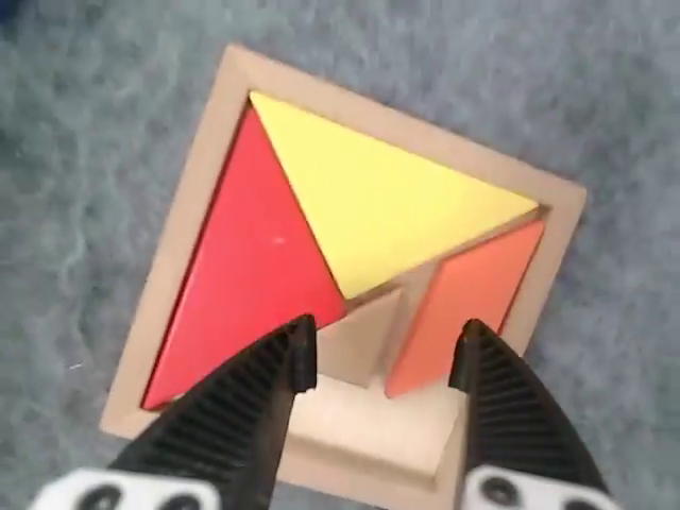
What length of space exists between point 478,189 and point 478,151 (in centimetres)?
1.2

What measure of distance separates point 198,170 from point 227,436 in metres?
0.083

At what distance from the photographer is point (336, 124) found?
0.474ft

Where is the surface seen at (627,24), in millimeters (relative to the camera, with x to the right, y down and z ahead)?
(93, -78, 162)

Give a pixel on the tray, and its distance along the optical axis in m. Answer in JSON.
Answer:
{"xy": [361, 424], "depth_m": 0.163}

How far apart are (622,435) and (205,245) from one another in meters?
0.163

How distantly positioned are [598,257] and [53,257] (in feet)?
0.589

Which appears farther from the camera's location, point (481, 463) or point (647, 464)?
point (647, 464)

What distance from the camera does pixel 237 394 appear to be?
0.315ft

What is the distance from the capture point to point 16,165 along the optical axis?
5.64 inches

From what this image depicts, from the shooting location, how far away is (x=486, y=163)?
153mm

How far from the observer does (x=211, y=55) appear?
0.482 ft

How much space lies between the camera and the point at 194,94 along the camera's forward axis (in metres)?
0.147

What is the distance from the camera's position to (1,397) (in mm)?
150

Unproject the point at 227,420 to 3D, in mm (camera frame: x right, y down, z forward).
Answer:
(-23, 31, 89)

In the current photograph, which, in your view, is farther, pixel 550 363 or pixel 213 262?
pixel 550 363

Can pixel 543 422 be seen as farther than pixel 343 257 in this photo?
No

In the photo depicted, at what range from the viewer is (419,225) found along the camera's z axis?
0.496 feet
